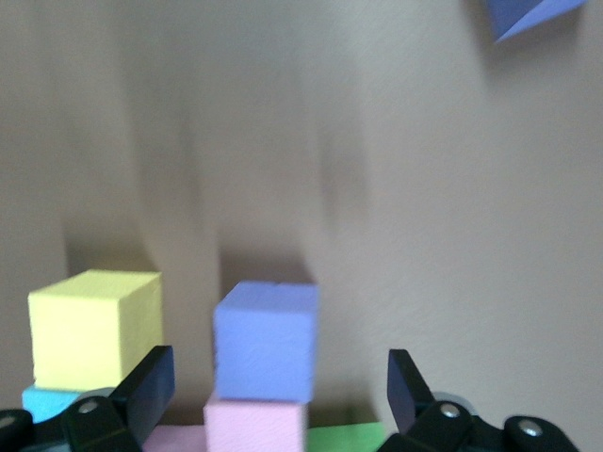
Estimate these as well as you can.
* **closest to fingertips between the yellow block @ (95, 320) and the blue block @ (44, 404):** the yellow block
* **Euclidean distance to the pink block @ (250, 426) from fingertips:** 0.08 m
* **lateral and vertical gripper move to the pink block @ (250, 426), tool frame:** left: 0.02 m / down: 0.06 m
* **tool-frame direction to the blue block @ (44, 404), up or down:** down
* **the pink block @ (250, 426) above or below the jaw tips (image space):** below
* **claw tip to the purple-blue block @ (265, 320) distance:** 0.05 m
